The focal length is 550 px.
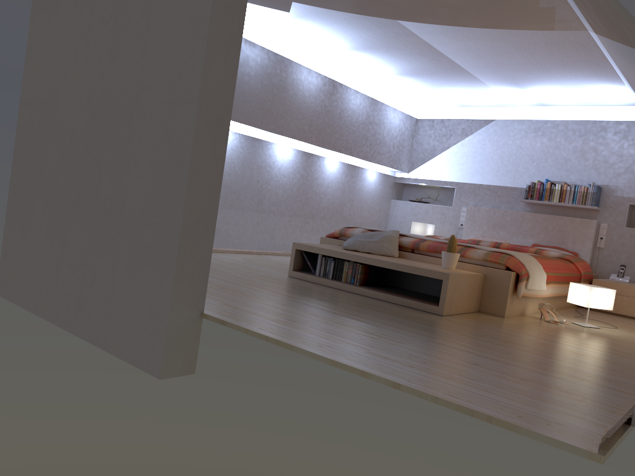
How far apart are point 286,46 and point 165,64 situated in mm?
3398

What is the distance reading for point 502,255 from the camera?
4.43m

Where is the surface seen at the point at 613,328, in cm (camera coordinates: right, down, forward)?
(247, 75, 459)

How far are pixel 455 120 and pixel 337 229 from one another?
2.34 metres

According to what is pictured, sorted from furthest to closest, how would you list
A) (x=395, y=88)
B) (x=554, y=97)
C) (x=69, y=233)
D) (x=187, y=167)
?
1. (x=395, y=88)
2. (x=554, y=97)
3. (x=69, y=233)
4. (x=187, y=167)

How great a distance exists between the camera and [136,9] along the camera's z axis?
3.01 metres

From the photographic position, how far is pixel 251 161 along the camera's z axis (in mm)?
6113

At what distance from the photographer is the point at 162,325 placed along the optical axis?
2.70 metres

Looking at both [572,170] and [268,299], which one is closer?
[268,299]

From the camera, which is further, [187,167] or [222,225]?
[222,225]

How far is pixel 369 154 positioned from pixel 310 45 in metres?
1.91

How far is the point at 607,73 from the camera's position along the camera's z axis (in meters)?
5.46

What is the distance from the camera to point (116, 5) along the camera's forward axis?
10.3 ft

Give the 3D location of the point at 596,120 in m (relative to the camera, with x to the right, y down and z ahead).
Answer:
(3.41, -1.44, 6.72)

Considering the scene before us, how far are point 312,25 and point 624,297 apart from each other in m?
4.15

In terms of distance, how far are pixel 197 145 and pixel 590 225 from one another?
18.1ft

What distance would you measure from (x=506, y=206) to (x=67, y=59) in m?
5.69

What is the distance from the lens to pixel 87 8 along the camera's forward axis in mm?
3349

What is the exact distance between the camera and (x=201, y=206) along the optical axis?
2731 millimetres

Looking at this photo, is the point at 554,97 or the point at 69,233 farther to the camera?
the point at 554,97

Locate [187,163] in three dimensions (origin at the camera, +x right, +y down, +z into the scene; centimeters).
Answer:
(-63, -36, 265)

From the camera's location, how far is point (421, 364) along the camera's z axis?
2.44 meters

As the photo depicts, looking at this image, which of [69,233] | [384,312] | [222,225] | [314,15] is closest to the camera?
[69,233]
